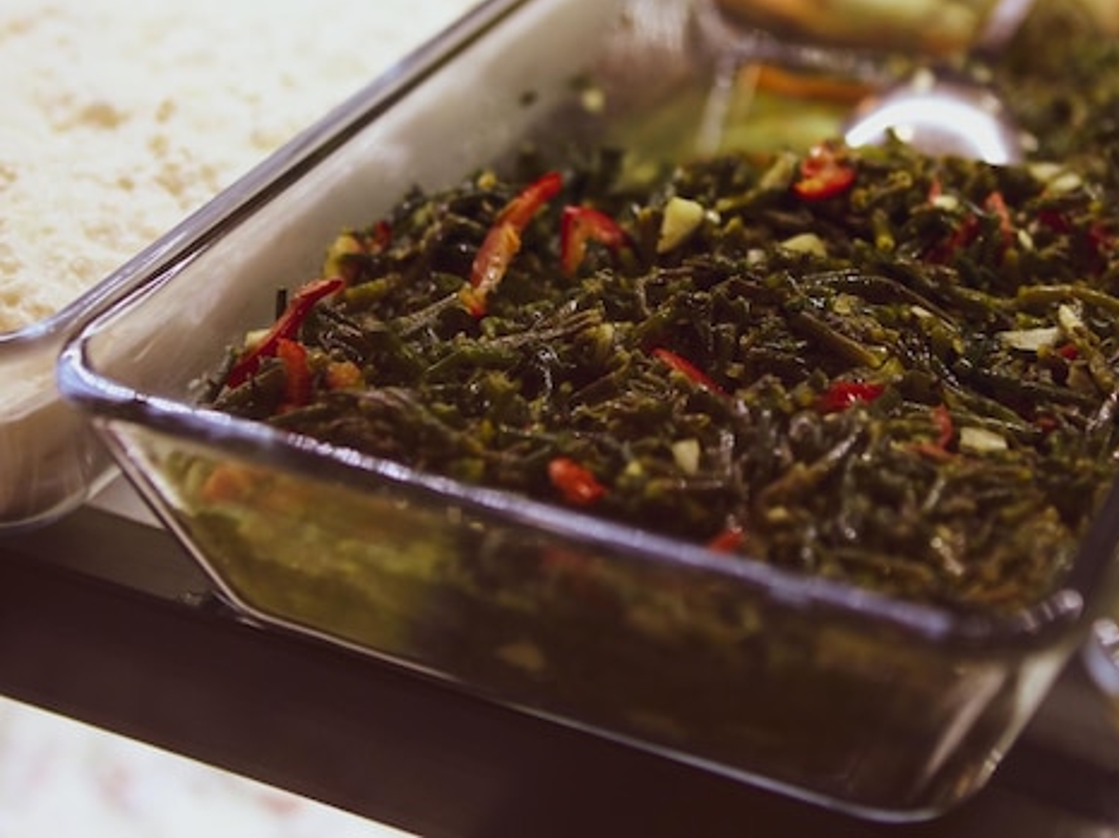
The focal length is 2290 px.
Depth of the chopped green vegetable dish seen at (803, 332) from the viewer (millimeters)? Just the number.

480

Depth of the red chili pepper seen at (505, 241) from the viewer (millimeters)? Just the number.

520

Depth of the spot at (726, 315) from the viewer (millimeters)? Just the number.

487

